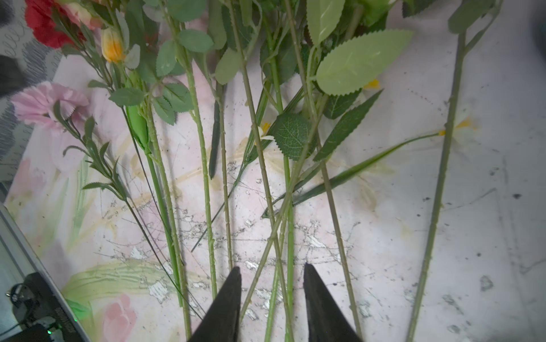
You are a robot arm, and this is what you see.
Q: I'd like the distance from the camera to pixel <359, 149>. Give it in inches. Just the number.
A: 6.7
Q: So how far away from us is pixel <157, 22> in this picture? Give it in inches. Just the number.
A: 9.7
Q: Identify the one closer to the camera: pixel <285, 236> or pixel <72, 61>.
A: pixel <285, 236>
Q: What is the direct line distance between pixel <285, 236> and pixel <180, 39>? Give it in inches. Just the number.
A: 8.0
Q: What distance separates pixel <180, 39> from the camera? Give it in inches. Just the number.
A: 7.2
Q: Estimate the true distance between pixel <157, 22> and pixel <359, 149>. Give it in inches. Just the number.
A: 11.2
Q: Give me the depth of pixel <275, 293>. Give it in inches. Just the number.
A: 7.2
